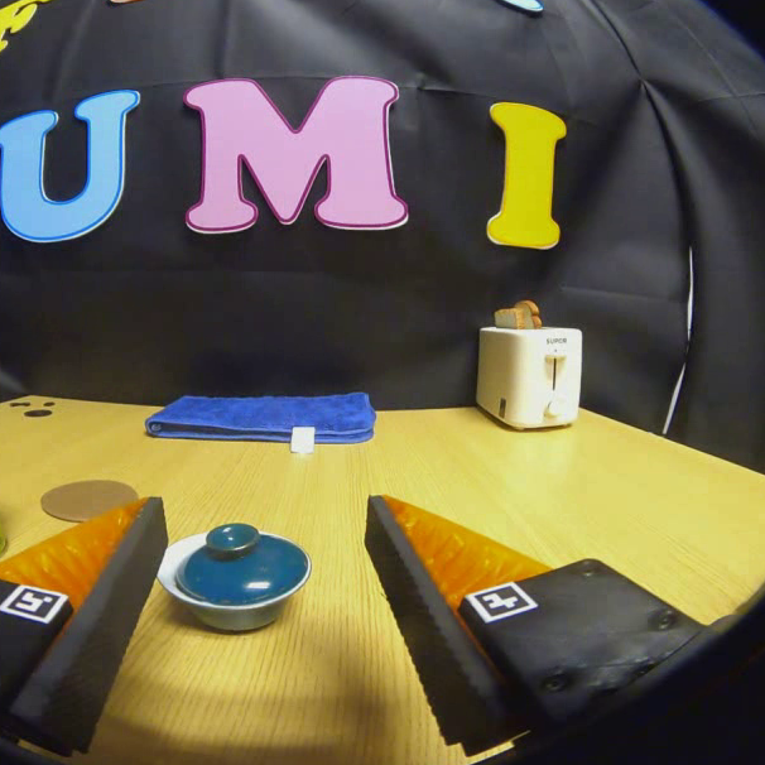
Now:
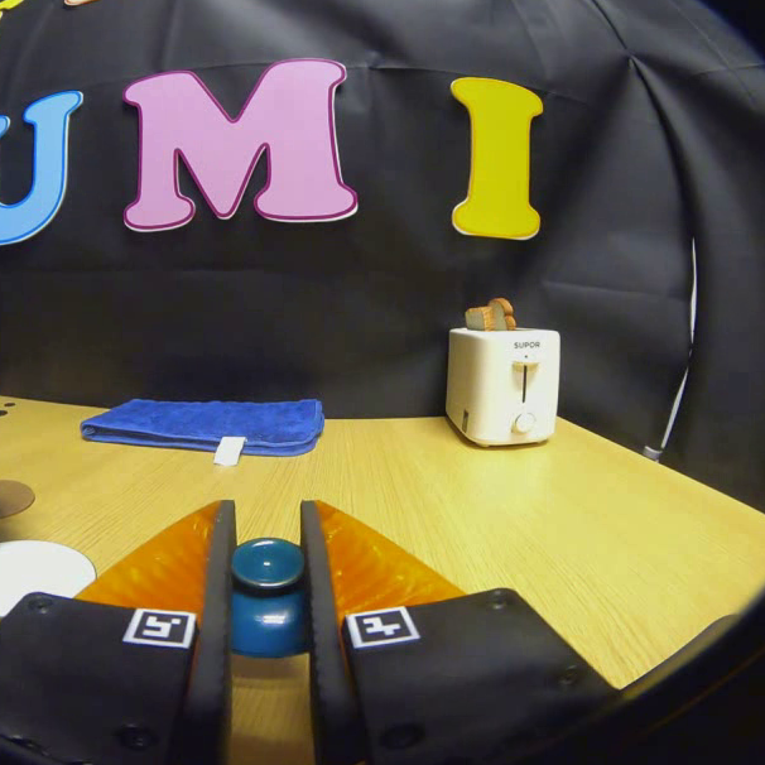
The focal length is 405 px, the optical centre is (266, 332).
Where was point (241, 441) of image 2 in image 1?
[311, 430]
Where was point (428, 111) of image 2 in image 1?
[469, 132]
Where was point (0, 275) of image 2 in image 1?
[43, 274]
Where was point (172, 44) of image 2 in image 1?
[230, 51]
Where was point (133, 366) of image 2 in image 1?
[186, 363]
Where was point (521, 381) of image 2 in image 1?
[551, 373]
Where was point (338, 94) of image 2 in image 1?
[391, 111]
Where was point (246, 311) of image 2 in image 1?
[302, 310]
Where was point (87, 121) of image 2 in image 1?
[145, 122]
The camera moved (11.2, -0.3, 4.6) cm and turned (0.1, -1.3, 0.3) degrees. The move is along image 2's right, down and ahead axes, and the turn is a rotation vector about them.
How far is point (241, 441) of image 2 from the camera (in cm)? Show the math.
Match in image 1: (311, 430)
Lens distortion: too large to triangulate
Estimated depth ≈ 52.3 cm
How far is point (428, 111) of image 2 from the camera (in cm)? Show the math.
Match in image 1: (469, 132)
Lens distortion: too large to triangulate
Estimated depth ≈ 51.7 cm
